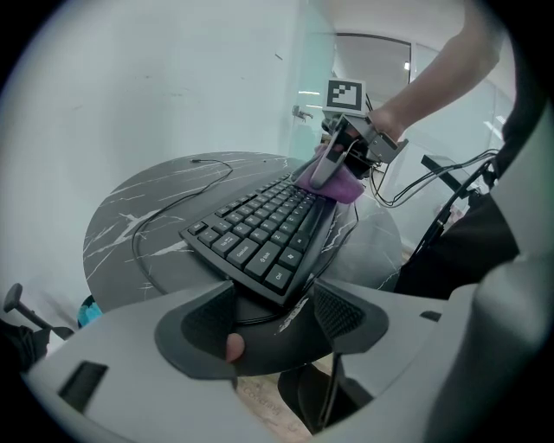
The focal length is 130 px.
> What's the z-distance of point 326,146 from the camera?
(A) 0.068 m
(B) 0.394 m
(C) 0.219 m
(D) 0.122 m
C
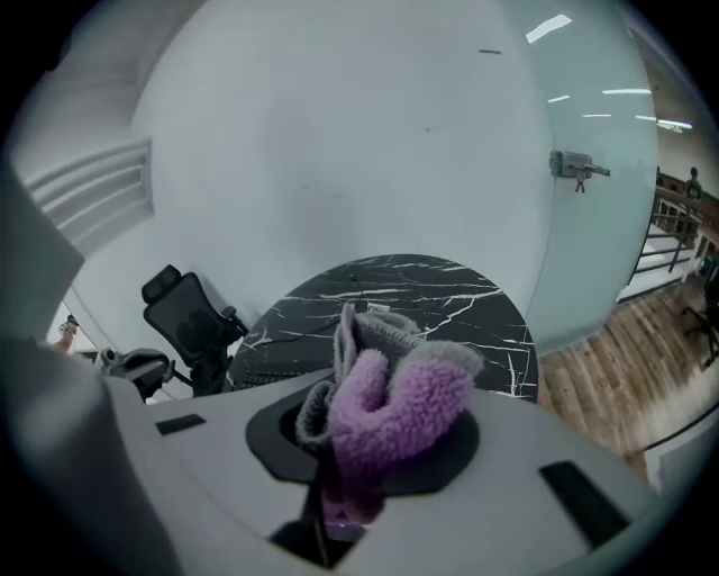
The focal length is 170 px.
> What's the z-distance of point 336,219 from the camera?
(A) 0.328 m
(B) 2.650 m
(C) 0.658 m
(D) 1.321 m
C
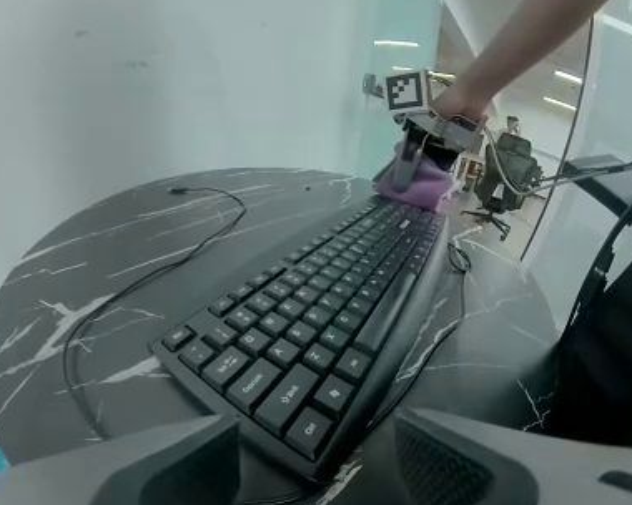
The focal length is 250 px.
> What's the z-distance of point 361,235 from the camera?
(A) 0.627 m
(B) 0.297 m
B
